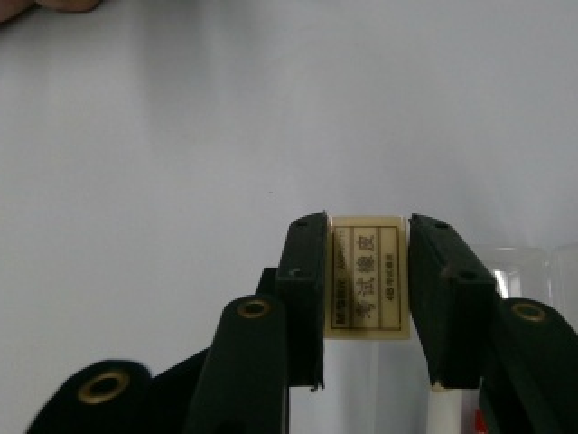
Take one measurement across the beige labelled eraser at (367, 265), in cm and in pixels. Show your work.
Real size ≈ 2.6 cm
Edges: (367, 217), (367, 339)
Size in pixels = 339 − 217 = 122 px
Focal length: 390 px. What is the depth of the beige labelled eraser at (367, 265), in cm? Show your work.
Distance from the camera = focal length × real size / size in pixels = 390 × 2.6 / 122 = 8.3 cm
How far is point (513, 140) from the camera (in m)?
0.208
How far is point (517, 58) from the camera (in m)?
0.228
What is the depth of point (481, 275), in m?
0.068
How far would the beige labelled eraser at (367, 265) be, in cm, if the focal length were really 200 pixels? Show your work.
Distance from the camera = focal length × real size / size in pixels = 200 × 2.6 / 122 = 4.3 cm
